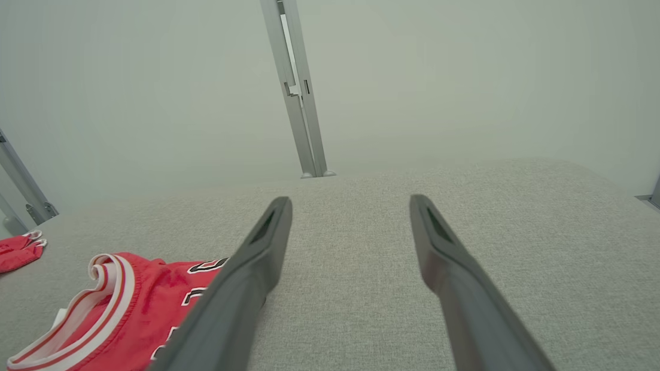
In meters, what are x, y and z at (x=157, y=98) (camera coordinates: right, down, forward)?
(-0.480, -0.243, 0.827)

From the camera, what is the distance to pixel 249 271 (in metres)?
0.080

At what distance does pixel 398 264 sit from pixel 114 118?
94.5 centimetres

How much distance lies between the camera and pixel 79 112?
0.882 metres

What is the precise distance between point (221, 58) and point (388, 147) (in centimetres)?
49.4

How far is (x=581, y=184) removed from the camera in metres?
0.403

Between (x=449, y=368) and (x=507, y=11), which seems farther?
(x=507, y=11)

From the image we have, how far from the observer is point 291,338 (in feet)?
0.881

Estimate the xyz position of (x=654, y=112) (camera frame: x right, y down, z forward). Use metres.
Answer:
(0.797, -0.179, 0.664)

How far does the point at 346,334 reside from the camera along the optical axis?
26.2cm

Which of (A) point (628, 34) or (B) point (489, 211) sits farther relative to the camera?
(A) point (628, 34)

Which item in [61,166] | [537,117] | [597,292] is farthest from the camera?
[61,166]

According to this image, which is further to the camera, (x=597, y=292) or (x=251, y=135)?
(x=251, y=135)

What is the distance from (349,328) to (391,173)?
0.309 m

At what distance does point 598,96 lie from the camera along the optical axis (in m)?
0.667

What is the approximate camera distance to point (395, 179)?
0.495 m

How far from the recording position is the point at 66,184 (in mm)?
1024

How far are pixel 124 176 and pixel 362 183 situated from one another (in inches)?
34.14

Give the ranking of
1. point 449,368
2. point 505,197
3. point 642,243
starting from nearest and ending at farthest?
point 449,368 < point 642,243 < point 505,197

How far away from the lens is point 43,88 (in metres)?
0.857

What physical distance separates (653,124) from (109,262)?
3.697 feet

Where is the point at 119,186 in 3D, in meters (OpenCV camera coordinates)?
(-0.699, 0.003, 0.997)

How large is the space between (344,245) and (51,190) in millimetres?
1221
